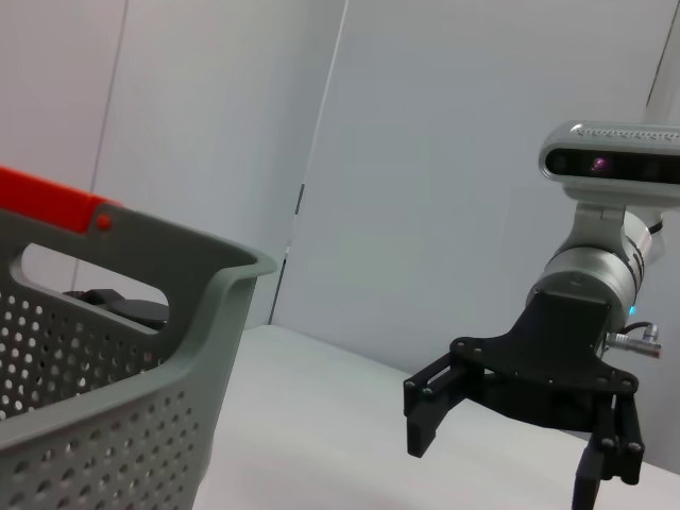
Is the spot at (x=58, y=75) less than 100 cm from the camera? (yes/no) Yes
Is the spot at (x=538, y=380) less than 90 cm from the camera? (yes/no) Yes
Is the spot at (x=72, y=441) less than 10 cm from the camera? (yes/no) No
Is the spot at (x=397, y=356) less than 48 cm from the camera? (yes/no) No
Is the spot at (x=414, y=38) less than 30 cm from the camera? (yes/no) No
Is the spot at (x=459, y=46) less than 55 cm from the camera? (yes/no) No
